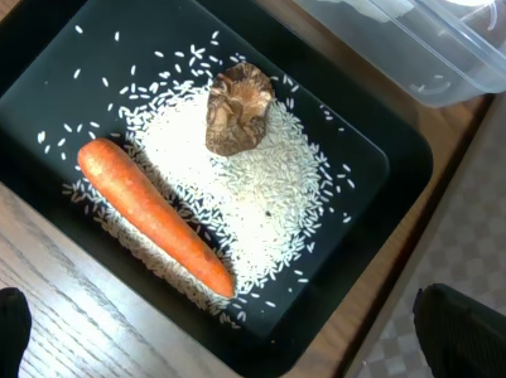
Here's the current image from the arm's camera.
Can you tell how far the carrot at (112, 173) is from the camera?
(A) 3.7 inches (B) 10.0 inches (C) 6.1 inches
Answer: (B)
need width of the carrot at (112, 173)
(A) 0.5 inches (B) 0.2 inches (C) 0.9 inches (D) 0.1 inches
Answer: (C)
Determine the length of the carrot at (112, 173).
(A) 5.3 inches (B) 3.6 inches
Answer: (A)
